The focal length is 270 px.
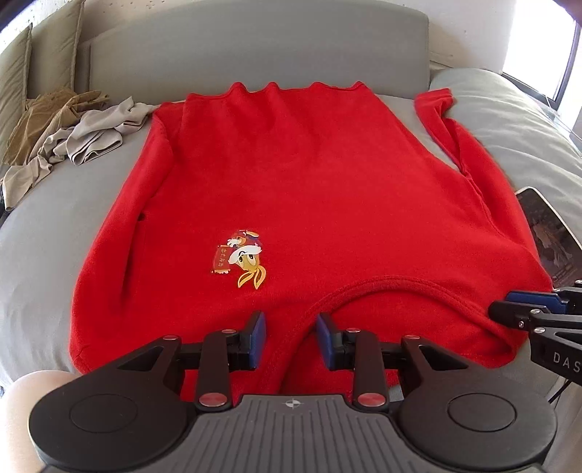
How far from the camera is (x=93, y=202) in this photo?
266mm

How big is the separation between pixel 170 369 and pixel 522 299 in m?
0.238

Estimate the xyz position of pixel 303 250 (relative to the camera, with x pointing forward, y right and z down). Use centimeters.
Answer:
(21.0, 0.8, -0.4)

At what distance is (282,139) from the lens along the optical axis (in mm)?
349

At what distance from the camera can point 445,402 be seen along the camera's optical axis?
53 mm

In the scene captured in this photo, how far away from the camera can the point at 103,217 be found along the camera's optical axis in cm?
24.6

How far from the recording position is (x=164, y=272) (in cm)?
19.6

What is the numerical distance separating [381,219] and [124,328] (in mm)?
231

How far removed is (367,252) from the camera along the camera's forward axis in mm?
209

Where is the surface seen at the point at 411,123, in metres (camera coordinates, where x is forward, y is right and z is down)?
(0.429, 0.222, -0.249)

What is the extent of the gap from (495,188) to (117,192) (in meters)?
0.473

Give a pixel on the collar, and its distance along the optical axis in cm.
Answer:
(381, 282), 17.9 cm

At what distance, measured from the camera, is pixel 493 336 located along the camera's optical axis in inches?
6.21

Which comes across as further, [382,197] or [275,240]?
[382,197]

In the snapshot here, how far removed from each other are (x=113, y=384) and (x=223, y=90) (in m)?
0.617

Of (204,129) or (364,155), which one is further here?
(204,129)

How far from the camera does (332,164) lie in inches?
12.16

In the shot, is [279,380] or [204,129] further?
[204,129]

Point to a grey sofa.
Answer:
(54, 226)

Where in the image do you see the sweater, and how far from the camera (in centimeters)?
[291,182], 28.1 centimeters
